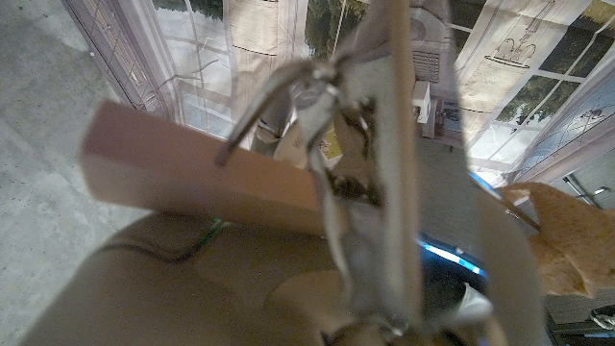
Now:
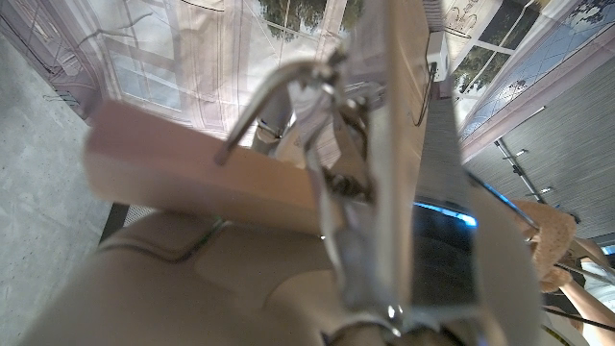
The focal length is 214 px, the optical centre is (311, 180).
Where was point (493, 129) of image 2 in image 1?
[561, 163]
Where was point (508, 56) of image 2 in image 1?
[578, 84]
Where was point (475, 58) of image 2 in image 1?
[535, 87]
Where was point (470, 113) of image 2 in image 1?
[530, 146]
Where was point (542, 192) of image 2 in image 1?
out of view
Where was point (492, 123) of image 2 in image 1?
[559, 157]
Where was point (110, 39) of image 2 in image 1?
[182, 82]
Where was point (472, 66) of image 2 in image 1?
[532, 96]
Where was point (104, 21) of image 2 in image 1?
[180, 68]
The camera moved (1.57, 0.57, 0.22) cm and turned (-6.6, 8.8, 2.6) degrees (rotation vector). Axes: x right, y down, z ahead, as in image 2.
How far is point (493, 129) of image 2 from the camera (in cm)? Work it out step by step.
Match in image 1: (561, 163)
Lens distortion: small
With the camera's turn undone = (561, 163) rotated by (6.6, -8.8, -2.6) degrees = (497, 133)
Parallax in x = 497 - 493 = 4 px, too small to triangulate
Depth ≈ 84.3 cm
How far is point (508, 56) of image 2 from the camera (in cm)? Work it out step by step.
Match in image 1: (578, 84)
Lens distortion: small, but non-square pixels can throw off triangulation
Depth ≈ 59.5 cm
